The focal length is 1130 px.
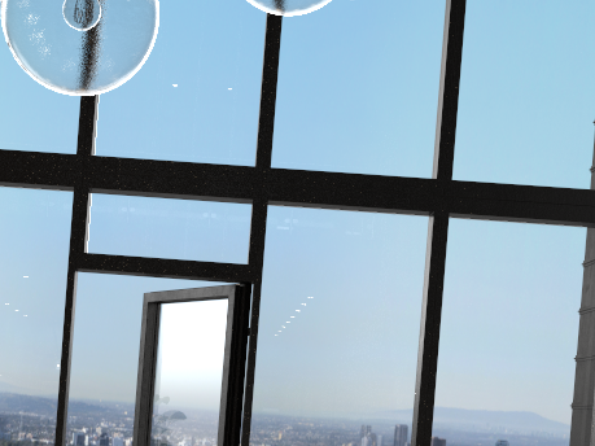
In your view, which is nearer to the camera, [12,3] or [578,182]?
[12,3]

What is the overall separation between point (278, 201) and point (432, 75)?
0.97 meters

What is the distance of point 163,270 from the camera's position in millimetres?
5420

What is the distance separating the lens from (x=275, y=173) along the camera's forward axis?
555cm

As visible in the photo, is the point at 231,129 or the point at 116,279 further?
the point at 116,279

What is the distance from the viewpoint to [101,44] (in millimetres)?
1688

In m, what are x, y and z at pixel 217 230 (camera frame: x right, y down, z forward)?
(-0.39, 0.04, 5.58)

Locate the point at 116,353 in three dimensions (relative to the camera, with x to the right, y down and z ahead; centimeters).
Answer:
(-364, 258, 2266)

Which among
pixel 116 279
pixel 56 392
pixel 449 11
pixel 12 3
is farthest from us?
pixel 116 279

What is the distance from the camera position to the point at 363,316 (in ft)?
18.3

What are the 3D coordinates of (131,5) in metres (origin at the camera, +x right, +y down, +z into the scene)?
(-0.24, -0.31, 1.70)

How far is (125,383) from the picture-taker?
22.5 metres

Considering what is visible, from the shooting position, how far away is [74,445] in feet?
73.3

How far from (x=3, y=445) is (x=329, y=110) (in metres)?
2.27

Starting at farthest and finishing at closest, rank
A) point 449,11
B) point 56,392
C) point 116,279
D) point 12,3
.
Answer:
point 116,279, point 449,11, point 56,392, point 12,3

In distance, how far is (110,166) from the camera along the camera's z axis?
5484mm

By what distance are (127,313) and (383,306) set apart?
17.7 metres

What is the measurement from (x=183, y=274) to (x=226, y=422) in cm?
74

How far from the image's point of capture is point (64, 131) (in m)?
5.60

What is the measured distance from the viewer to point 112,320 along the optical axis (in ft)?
74.8

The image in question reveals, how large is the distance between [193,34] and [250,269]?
1187mm

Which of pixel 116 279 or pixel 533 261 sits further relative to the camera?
pixel 116 279

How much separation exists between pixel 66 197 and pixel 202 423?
130 cm
